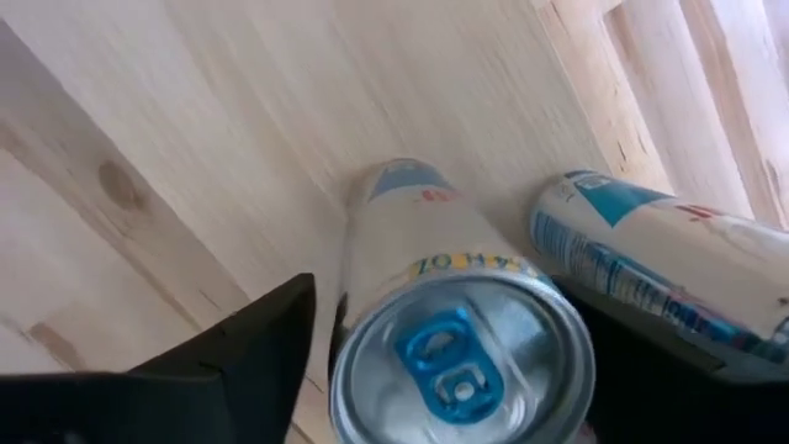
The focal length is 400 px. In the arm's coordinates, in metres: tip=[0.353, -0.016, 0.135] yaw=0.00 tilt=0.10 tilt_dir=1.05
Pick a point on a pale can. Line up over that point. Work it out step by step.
Pale can: at (462, 359)
Where the gripper would land: (440, 289)
Error right in the image ≈ -0.001 m
Error up in the image ≈ 0.002 m
Image right, in the arm's axes = (cos(yaw), sin(yaw)) = (cos(0.00), sin(0.00)) = (1.000, 0.000)
Image up, in the arm's axes = (-sin(yaw), cos(yaw)) = (0.000, 1.000)
Move = error right × image right + error up × image up = -0.001 × (1.000, 0.000) + 0.002 × (0.000, 1.000) = (-0.001, 0.002) m
Goal = tip + move = (0.353, -0.016) + (-0.001, 0.002) = (0.352, -0.014) m
Distance to move = √((-0.001)² + 0.002²) = 0.002 m
Lined up before the move (within 0.02 m)? 0.002 < 0.02, so yes
